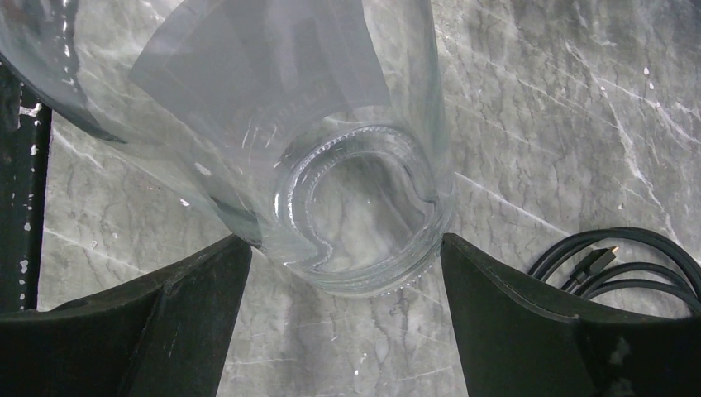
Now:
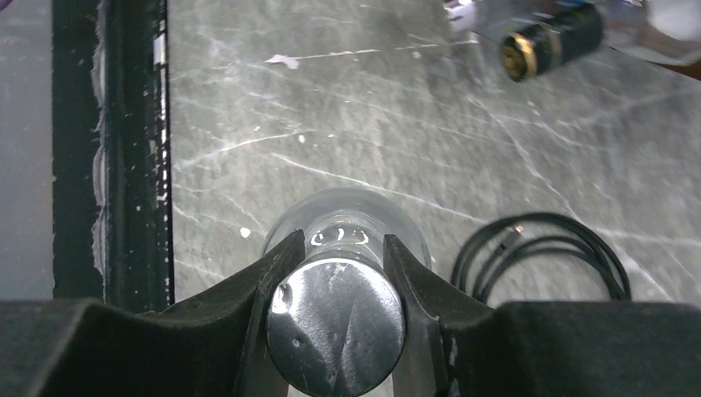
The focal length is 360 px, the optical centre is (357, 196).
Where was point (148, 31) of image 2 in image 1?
out of view
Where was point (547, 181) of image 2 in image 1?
[649, 185]
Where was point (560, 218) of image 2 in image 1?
[659, 239]
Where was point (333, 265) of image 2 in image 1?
moved
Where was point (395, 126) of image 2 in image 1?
[457, 64]
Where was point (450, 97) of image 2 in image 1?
[541, 37]
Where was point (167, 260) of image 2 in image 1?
[29, 227]
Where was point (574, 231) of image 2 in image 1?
[674, 258]
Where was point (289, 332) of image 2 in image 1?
moved
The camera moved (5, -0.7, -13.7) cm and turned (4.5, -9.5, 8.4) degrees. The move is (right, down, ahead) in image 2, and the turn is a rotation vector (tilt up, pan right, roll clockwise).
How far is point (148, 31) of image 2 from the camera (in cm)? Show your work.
In image 1: out of view, so can't triangulate
Estimated depth ≈ 37.3 cm
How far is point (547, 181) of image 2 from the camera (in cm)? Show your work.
In image 1: (649, 185)
Lens distortion: small
Corrected for the turn = (649, 185) rotated by (-4.5, 9.5, -8.4) degrees = (759, 159)
Disparity in x = 759 - 547 = 212 px
Pixels from centre = 759 - 357 = 402 px
Depth = (focal length · move right - pixels from centre · move ahead) / disparity = (360 · 5 - 402 · (-13.7)) / 212 = (1800 - (-5507.4)) / 212 = 7307.4 / 212 = 34.5 cm
